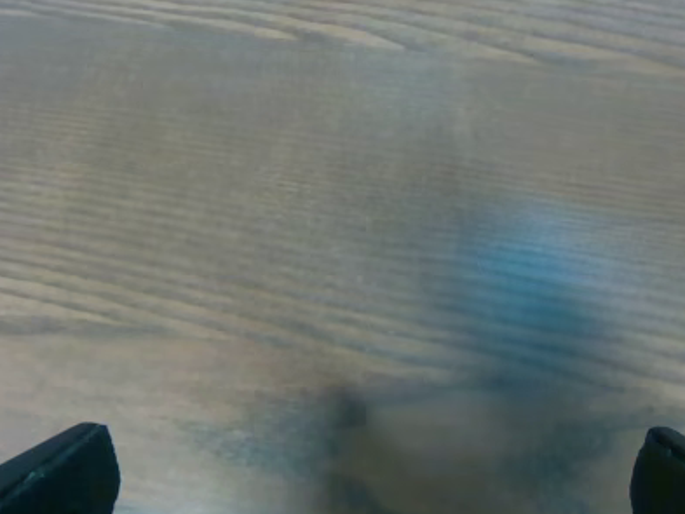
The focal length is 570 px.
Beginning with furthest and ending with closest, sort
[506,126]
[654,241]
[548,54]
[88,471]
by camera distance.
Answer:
[548,54], [506,126], [654,241], [88,471]

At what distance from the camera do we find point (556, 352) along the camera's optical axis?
8.75 inches

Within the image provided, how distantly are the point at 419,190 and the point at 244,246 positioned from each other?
8.4cm

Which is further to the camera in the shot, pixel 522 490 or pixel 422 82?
pixel 422 82

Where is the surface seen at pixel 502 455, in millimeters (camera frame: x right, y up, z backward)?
(59, -73, -205)

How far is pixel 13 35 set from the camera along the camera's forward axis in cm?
33.6

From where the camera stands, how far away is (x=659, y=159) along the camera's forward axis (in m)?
0.266

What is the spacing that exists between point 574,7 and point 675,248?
164 mm

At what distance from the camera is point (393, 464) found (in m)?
0.206

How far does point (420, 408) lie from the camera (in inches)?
8.48

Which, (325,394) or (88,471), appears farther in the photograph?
(325,394)

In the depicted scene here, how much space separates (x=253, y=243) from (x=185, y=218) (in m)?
0.036

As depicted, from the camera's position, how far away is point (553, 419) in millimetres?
210

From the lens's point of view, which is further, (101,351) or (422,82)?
(422,82)

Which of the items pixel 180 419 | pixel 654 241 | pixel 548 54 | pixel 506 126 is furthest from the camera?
pixel 548 54

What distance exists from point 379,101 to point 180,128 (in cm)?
10.3

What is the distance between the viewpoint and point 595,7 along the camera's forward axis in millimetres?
322

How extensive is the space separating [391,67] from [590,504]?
0.229 metres

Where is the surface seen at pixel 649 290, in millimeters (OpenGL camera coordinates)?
(130, -14, -233)

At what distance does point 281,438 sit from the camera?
213 mm

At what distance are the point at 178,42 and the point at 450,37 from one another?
6.07 inches

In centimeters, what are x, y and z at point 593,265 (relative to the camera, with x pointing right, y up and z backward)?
(10.9, -0.4, -24.0)

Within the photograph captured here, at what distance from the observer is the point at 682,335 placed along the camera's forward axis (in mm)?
222
